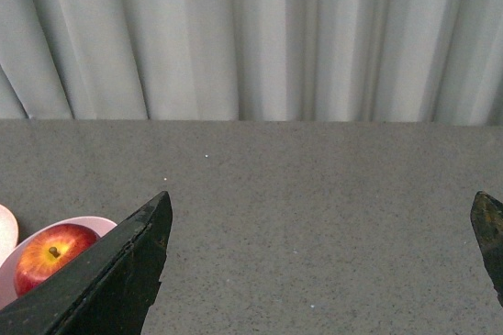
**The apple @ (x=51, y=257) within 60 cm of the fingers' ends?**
Yes

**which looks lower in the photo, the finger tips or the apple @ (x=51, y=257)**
The apple @ (x=51, y=257)

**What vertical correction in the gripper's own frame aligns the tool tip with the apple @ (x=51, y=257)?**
Down 21.5 cm

